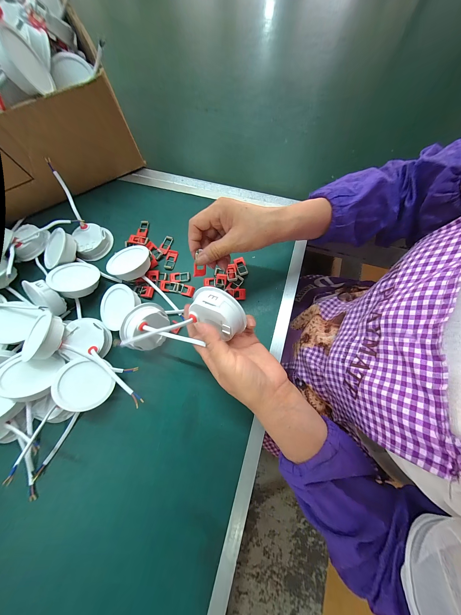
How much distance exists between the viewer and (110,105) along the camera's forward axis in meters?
0.337

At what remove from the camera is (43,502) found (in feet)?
0.931

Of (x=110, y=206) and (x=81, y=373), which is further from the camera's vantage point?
(x=110, y=206)

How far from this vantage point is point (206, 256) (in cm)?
26.2

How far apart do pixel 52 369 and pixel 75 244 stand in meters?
0.215

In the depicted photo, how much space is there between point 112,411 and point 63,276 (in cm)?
22.7

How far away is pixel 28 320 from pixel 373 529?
512 mm

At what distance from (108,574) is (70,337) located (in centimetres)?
31.6

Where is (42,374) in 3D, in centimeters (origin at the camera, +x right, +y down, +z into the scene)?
(-25.7, 9.2, 28.3)

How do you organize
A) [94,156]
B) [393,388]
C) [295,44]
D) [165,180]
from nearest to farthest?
[393,388], [94,156], [165,180], [295,44]

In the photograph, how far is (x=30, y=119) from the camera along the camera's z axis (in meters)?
0.299

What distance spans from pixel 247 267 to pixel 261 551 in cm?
119.0

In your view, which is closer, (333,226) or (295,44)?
(333,226)

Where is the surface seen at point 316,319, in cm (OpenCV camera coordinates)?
(15.1, 2.1, 36.7)

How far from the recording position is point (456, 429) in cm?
14.6

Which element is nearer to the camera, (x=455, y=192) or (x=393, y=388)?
(x=393, y=388)

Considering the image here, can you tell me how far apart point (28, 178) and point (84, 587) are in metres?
0.613

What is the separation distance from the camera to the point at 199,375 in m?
0.322

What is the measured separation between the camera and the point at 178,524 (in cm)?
27.3

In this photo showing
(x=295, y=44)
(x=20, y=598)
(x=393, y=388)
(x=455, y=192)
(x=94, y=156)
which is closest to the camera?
(x=393, y=388)

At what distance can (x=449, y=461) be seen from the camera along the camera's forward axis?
5.79 inches

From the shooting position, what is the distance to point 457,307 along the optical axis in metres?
0.166

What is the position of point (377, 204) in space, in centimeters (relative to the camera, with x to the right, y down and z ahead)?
(19.2, -13.4, 27.1)
